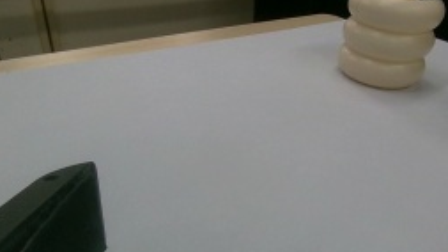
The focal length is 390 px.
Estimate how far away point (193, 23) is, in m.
1.77
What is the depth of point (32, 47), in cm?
140.5
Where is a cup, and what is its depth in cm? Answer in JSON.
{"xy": [393, 20], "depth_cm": 39.5}
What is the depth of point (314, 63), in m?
0.50
